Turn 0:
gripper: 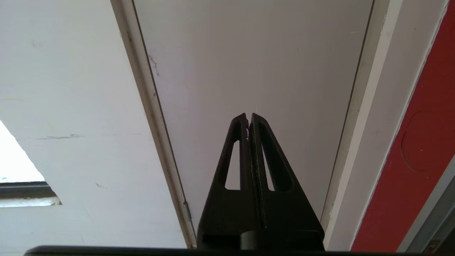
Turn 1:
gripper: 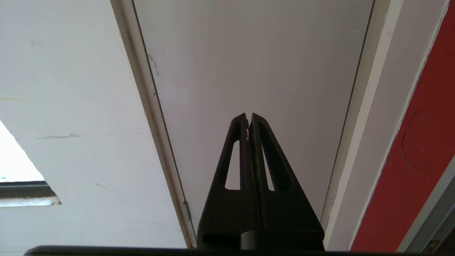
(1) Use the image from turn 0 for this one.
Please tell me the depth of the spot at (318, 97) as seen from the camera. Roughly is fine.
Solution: 622 millimetres
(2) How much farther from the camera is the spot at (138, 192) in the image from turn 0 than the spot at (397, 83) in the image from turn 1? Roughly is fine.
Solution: 261 millimetres
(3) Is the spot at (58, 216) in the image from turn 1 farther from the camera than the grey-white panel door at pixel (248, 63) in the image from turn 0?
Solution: yes
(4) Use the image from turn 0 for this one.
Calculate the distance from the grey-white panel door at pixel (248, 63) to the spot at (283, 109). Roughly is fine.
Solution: 161 millimetres
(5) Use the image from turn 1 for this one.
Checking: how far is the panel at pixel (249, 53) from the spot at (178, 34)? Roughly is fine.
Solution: 175 millimetres
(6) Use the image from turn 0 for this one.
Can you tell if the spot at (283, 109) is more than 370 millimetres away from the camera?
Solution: yes
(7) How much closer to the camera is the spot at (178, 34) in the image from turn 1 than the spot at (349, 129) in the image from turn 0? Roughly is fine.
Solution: 128 millimetres
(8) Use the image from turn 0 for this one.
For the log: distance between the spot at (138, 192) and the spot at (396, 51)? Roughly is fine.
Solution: 851 millimetres
